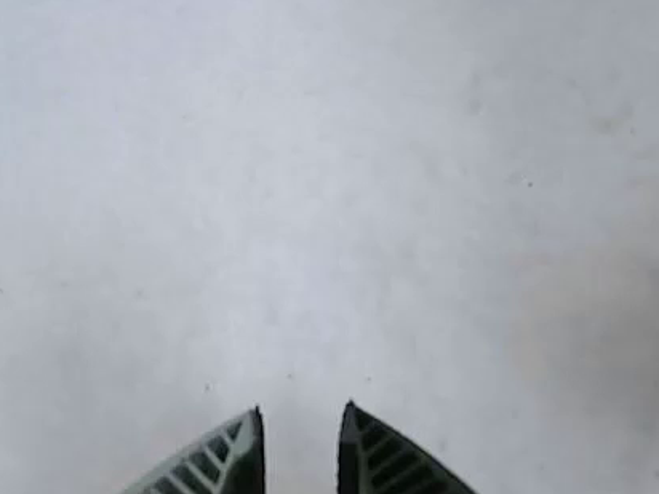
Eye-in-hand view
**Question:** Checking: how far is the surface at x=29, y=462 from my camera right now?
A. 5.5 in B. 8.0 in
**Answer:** B.

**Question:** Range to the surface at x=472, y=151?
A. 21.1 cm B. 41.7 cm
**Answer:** A.

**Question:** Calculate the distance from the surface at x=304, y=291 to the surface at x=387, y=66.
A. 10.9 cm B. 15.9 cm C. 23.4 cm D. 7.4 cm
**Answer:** D.

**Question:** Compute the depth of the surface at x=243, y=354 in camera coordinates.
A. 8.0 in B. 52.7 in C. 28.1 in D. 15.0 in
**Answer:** A.

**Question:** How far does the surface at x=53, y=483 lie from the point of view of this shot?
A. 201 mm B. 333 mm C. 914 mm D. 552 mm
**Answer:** A.

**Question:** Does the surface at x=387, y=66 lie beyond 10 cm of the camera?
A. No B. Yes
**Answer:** B.

